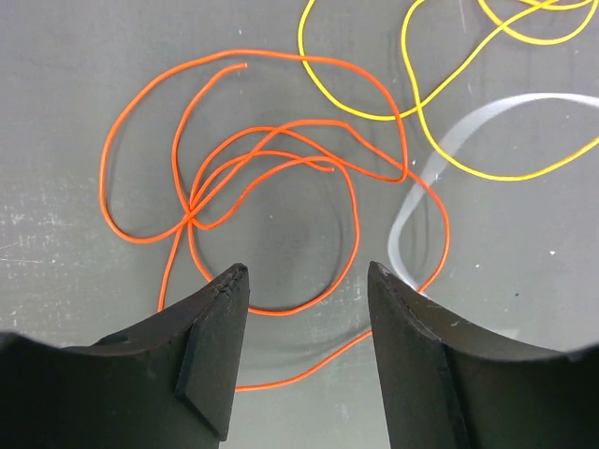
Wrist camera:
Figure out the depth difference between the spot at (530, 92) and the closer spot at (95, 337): about 5 cm
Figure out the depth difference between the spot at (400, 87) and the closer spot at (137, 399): about 13 cm
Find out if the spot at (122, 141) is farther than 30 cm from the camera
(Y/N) N
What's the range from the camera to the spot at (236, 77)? about 17 cm
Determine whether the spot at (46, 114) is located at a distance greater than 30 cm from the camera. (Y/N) N
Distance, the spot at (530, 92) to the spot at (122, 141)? about 22 cm
